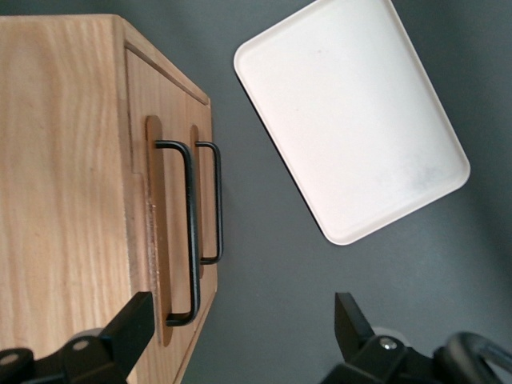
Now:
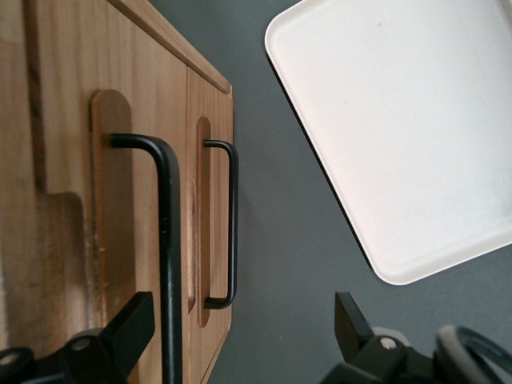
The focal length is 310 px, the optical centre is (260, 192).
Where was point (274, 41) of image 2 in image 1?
[241, 63]
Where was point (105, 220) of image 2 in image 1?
[154, 190]
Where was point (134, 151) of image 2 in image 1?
[163, 150]
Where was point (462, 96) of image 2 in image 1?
[380, 103]
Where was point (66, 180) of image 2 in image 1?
[138, 166]
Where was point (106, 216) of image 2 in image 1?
[155, 187]
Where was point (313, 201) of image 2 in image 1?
[276, 185]
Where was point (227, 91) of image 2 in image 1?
[206, 103]
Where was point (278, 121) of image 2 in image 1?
[246, 124]
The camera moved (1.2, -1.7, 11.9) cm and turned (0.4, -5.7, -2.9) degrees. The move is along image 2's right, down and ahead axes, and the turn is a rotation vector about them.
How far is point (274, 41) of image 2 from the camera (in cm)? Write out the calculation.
Match in image 1: (241, 63)
Lens distortion: small
Corrected for the turn = (241, 63) rotated by (-0.4, 5.7, 2.9) degrees = (278, 66)
Disparity in y = 66 - 41 = 25 px
Pixels from centre = 66 - 192 = -126 px
Depth = (focal length * move down - pixels from centre * move ahead) / disparity = (310 * (-1.7) - (-126) * 11.9) / 25 = (-527 - (-1499.4)) / 25 = 972.4 / 25 = 38.9 cm
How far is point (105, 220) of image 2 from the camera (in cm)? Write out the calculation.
Match in image 1: (154, 190)
Lens distortion: small
Corrected for the turn = (154, 190) rotated by (-0.4, 5.7, 2.9) degrees = (188, 188)
Disparity in x = 188 - 105 = 83 px
Pixels from centre = 188 - 260 = -72 px
Depth = (focal length * move right - pixels from centre * move ahead) / disparity = (310 * 1.2 - (-72) * 11.9) / 83 = (372 - (-856.8)) / 83 = 1228.8 / 83 = 14.8 cm
